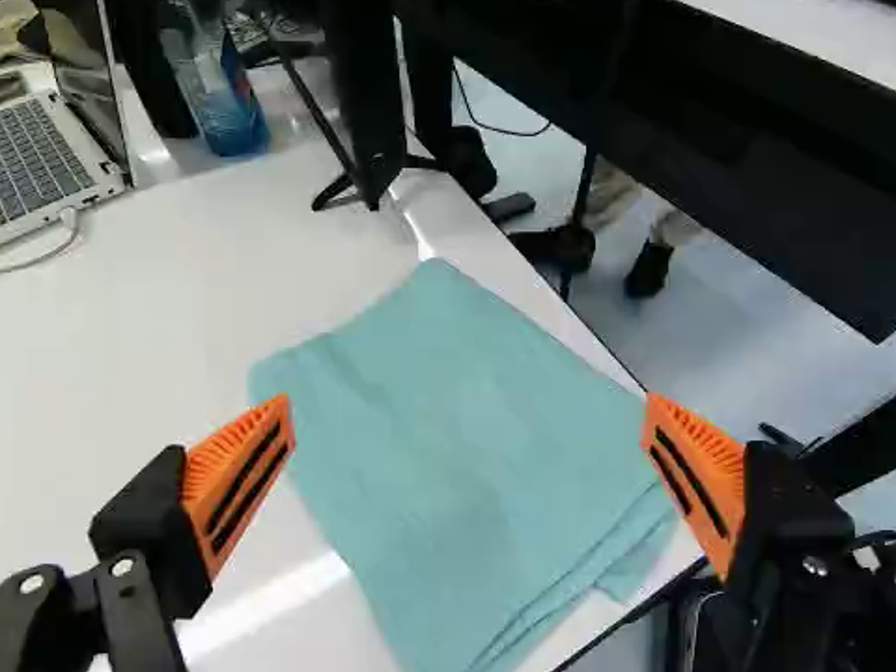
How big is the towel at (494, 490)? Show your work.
Actual span ≈ 25.0 cm
Edge pixels: (379, 301), (566, 609)
Span in the image = √((566 - 379)² + (609 - 301)²) = 360 px
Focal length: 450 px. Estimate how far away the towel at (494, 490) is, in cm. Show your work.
Distance from the camera = focal length × actual span / span in the image = 450 × 25.0 / 360 = 31.2 cm
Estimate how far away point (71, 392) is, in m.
0.33
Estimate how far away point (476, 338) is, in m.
0.35
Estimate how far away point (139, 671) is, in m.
0.08
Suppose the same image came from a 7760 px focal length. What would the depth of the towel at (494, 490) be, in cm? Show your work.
Distance from the camera = focal length × actual span / span in the image = 7760 × 25.0 / 360 = 538.9 cm
